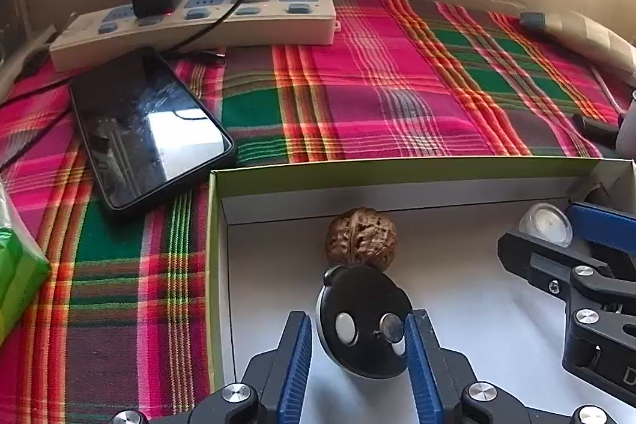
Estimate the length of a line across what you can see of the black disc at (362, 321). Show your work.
Actual span ≈ 3.7 cm
Edge pixels: (358, 375), (368, 265)
Span in the image = √((368 − 358)² + (375 − 265)²) = 110 px
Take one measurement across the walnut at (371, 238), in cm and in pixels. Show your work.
Actual span ≈ 2.6 cm
Edge pixels: (328, 232), (396, 242)
Span in the image = √((396 − 328)² + (242 − 232)²) = 69 px
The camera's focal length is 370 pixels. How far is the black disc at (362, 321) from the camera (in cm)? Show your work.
Depth = focal length × actual span / span in the image = 370 × 3.7 / 110 = 12.4 cm
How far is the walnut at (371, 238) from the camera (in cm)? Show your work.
Depth = focal length × actual span / span in the image = 370 × 2.6 / 69 = 13.9 cm
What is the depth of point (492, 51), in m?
0.320
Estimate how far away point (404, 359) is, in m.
0.122
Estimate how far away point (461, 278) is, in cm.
16.1
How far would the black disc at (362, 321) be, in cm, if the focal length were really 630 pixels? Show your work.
Depth = focal length × actual span / span in the image = 630 × 3.7 / 110 = 21.2 cm
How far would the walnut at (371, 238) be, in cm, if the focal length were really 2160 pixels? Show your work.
Depth = focal length × actual span / span in the image = 2160 × 2.6 / 69 = 81.4 cm
